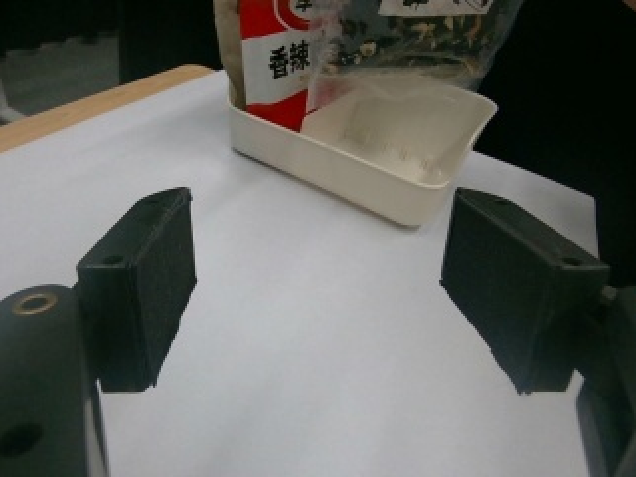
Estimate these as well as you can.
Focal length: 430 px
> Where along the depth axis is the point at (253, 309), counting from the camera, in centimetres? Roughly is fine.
29 cm.
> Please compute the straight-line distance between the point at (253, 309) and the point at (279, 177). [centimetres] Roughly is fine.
Roughly 17 cm in a straight line.
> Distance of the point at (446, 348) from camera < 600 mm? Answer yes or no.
Yes.
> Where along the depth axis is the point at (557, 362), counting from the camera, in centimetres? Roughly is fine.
Approximately 8 cm.
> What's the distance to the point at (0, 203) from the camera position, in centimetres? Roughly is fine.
That's 31 cm.
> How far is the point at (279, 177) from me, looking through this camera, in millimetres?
It's roughly 416 mm from the lens.
